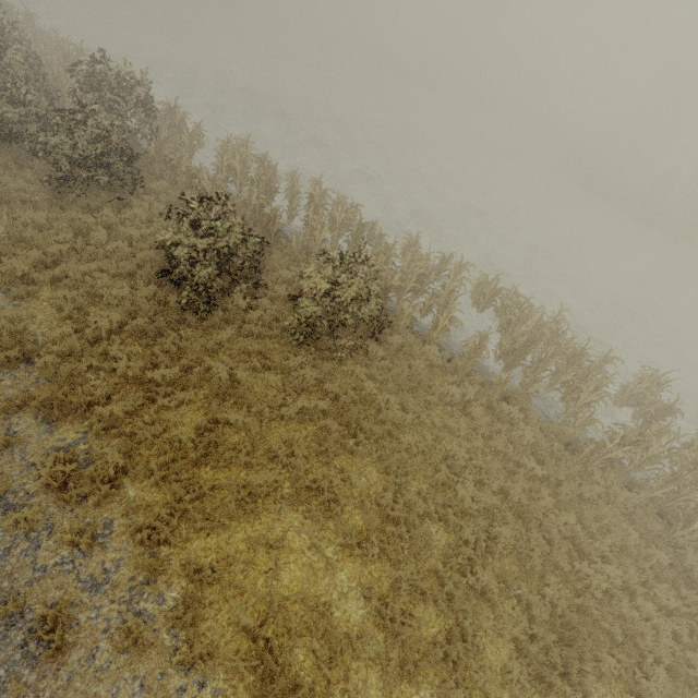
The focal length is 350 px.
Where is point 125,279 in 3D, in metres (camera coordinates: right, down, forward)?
(-6.29, -1.95, 9.84)

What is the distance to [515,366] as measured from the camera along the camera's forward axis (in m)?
11.3

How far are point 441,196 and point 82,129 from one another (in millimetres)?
18817

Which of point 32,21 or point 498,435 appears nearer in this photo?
point 498,435

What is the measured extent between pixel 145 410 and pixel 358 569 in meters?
5.15

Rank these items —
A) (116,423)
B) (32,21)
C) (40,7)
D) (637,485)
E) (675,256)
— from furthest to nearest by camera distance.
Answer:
(40,7) → (675,256) → (32,21) → (637,485) → (116,423)

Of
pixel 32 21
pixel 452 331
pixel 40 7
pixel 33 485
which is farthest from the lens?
pixel 40 7

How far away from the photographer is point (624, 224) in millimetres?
29609

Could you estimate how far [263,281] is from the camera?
36.3 feet

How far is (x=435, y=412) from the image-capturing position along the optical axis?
9.41m

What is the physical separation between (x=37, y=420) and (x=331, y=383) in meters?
6.07

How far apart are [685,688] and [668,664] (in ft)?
1.61

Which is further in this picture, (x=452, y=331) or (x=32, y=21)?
(x=32, y=21)

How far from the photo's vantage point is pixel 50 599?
16.7 feet

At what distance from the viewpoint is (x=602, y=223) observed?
2841 centimetres

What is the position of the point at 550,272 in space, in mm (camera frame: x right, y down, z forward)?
(10964, -4189, 19016)

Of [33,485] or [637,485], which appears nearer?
[33,485]
